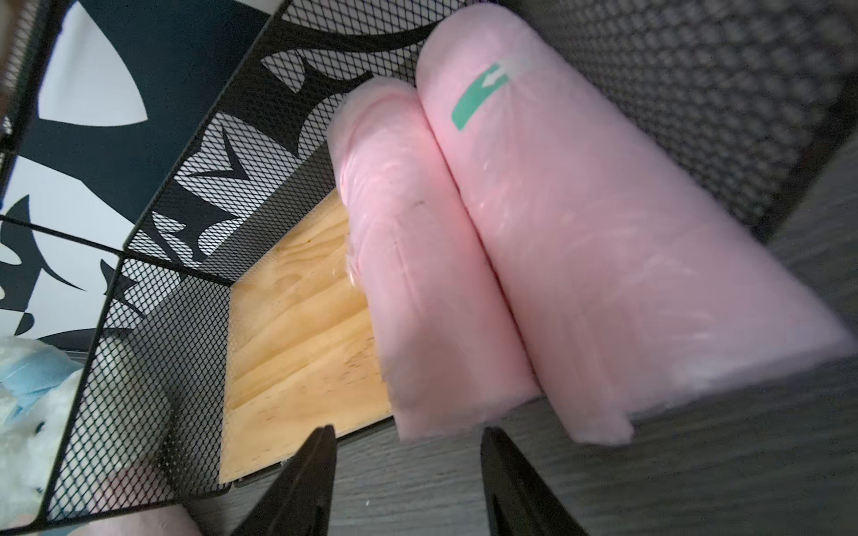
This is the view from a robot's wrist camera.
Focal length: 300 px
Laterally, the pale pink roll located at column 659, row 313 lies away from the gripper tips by 5 centimetres to the right.
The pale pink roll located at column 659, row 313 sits 6 centimetres from the camera.
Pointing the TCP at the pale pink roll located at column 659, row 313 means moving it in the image up.
